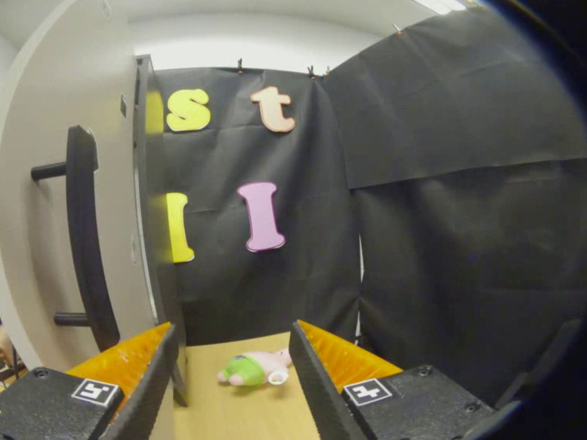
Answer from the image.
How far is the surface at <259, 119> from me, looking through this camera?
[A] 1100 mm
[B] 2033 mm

A

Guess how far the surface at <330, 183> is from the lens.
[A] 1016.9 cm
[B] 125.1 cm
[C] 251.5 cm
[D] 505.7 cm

B

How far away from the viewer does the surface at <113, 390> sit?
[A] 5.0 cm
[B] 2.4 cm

A

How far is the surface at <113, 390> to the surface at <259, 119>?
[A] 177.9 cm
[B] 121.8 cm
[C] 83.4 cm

B

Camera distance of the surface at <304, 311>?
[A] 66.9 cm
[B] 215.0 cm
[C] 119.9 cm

C

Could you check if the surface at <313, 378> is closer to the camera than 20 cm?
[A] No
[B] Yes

B

